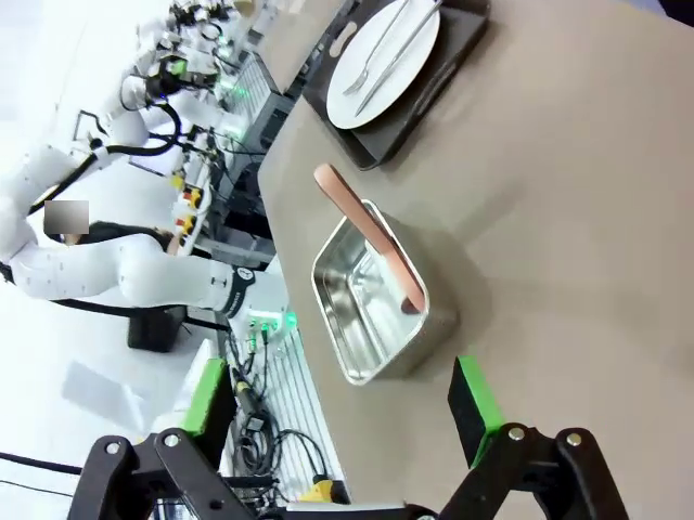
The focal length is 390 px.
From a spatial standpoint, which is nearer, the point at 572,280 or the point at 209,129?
the point at 572,280

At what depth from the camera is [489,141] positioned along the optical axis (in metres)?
0.375

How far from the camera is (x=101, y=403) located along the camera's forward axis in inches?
94.23

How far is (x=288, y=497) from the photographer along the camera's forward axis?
0.738 meters

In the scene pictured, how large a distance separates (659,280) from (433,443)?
244 mm

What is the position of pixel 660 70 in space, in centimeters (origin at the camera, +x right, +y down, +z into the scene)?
(26.7, -16.8, 22.6)

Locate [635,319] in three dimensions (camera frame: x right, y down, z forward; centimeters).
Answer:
(20.4, 3.7, 22.4)

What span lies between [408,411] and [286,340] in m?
0.561

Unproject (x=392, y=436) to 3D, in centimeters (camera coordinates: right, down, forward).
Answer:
(4.5, 17.6, 38.1)

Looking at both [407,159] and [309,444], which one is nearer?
[407,159]

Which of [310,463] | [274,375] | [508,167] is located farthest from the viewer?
[274,375]

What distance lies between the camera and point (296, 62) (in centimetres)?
153.2

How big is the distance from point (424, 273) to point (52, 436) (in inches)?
111.86

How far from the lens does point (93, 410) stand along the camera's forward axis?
2317 millimetres

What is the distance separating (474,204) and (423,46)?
0.257 metres

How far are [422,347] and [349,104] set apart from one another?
426 mm

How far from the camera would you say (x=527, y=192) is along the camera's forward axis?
12.85 inches

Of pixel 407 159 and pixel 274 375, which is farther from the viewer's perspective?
pixel 274 375

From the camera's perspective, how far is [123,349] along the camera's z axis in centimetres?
281.4

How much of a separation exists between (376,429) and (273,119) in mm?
1664

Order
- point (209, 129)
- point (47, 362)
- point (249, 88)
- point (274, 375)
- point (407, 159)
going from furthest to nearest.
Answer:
point (47, 362), point (249, 88), point (209, 129), point (274, 375), point (407, 159)

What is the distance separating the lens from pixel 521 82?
35.4 cm

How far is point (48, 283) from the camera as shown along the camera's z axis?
62.1cm
